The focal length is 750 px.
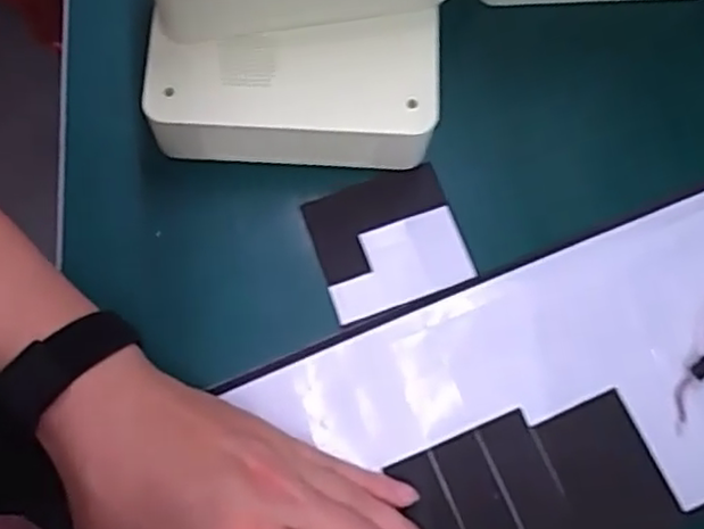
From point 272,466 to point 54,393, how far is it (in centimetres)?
9.5

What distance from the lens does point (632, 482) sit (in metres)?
0.379

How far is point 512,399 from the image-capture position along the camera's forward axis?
379 mm

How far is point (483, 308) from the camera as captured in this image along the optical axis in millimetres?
384

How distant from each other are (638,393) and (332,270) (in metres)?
0.159

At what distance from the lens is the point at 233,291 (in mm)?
383

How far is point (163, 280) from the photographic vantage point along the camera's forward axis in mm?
380

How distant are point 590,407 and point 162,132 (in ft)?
0.806

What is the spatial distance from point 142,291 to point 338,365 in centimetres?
10.5

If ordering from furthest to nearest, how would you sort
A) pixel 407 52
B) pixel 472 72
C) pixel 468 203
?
pixel 468 203, pixel 472 72, pixel 407 52

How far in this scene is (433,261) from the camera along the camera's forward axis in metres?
0.393

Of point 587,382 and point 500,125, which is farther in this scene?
point 500,125

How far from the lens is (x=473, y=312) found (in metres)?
0.383

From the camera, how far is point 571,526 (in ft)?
1.214

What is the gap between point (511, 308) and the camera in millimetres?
385

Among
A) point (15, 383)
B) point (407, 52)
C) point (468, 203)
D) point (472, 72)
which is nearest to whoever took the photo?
point (15, 383)

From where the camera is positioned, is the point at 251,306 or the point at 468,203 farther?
the point at 468,203

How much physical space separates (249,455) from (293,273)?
0.099 metres

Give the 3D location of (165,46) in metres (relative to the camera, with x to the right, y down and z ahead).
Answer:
(-0.090, -0.106, 0.347)

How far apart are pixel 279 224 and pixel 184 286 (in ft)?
0.189

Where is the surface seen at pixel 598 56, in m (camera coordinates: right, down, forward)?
(0.166, -0.142, 0.508)

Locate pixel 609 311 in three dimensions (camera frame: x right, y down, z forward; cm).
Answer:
(12.7, 2.1, 39.0)

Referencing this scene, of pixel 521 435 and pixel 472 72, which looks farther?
pixel 472 72
